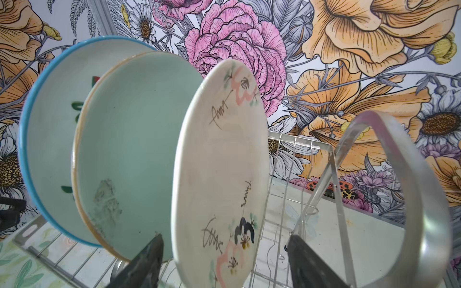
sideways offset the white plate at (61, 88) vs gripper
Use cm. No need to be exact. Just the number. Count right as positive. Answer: -12
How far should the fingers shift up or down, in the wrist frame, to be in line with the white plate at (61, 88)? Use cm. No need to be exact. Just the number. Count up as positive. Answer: 7
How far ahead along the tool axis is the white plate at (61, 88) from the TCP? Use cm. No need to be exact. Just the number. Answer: 7
